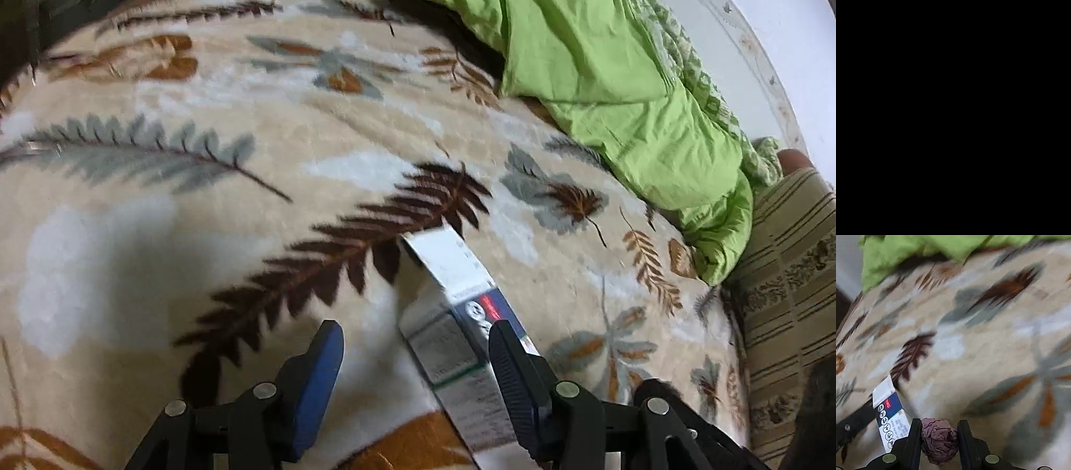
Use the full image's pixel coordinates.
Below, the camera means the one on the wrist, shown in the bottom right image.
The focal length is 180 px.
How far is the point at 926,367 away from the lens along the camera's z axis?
9.07 inches

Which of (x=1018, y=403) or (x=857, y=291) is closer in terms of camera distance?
(x=1018, y=403)

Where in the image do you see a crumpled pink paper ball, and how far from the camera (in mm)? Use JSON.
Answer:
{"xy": [939, 442], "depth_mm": 98}

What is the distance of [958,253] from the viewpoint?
364 millimetres

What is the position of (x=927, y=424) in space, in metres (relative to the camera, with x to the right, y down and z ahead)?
(-0.017, 0.045, 0.107)

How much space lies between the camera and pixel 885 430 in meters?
0.150

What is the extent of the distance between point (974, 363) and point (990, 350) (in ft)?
0.076

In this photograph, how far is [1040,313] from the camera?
201 mm

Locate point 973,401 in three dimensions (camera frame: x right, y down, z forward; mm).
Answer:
(21, 48, 175)

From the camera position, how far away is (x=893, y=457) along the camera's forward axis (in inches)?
2.73

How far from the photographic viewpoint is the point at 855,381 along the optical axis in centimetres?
29.3

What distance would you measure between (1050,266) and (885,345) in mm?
323

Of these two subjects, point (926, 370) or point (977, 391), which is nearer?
point (977, 391)

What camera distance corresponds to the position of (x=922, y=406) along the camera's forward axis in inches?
7.74

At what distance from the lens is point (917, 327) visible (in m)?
0.295

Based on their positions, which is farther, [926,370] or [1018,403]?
[926,370]

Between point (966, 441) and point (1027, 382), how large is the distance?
99 mm

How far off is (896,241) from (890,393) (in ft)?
1.379
